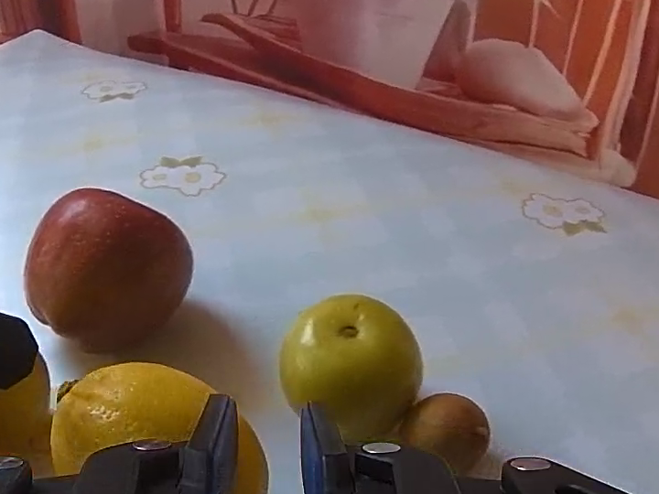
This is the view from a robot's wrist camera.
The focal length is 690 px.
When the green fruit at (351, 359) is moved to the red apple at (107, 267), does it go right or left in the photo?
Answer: Left
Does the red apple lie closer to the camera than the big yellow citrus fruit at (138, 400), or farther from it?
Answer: Farther
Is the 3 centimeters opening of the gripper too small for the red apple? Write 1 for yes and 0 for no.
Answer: 1
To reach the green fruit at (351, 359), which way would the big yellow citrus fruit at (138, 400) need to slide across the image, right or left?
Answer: Right
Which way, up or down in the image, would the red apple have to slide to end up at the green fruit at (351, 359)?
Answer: Down
